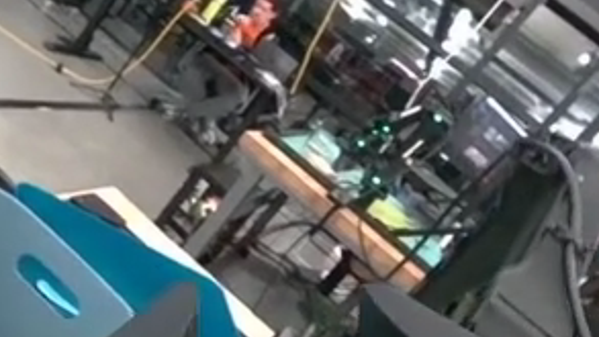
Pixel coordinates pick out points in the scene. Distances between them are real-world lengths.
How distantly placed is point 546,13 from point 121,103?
2.80m

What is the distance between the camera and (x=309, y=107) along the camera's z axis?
4.65m

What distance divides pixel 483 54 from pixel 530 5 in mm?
410

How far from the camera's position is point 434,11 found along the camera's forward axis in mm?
4574

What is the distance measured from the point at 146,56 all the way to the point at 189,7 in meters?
1.02

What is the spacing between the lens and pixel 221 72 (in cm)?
422.6

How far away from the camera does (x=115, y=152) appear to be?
3.49m

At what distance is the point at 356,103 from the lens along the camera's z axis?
4.63 metres

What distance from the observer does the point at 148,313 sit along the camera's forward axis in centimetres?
9.0

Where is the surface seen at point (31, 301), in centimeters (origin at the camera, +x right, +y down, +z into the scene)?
(-18.6, 9.2, 43.7)

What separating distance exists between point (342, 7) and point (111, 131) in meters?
1.87

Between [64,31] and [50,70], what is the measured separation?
0.90 m

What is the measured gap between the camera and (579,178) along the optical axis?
53.0 centimetres

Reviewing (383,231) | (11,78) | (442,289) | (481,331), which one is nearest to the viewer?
(481,331)

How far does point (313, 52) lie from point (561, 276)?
4.30 m

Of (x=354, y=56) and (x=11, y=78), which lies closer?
(x=11, y=78)

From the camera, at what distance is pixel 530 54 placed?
4.52 meters

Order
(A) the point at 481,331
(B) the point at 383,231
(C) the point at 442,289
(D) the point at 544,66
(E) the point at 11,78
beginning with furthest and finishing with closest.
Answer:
(D) the point at 544,66
(E) the point at 11,78
(B) the point at 383,231
(C) the point at 442,289
(A) the point at 481,331

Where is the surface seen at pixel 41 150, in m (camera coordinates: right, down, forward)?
(-1.166, -0.085, 2.885)

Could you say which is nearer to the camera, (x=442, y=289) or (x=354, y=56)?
(x=442, y=289)

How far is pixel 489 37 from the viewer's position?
4537 millimetres

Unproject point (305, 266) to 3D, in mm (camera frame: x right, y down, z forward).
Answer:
(20, 475, 3213)
